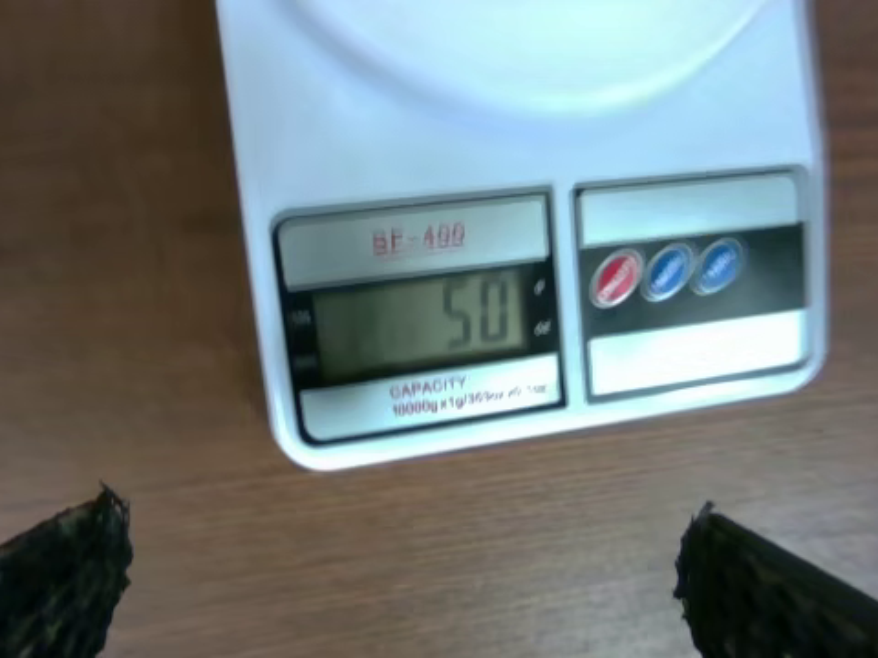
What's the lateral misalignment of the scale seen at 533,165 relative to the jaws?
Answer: 3.0 centimeters right
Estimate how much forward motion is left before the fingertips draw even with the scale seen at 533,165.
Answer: 7.7 centimeters
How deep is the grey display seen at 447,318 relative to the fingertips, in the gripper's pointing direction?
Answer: 6.1 centimeters
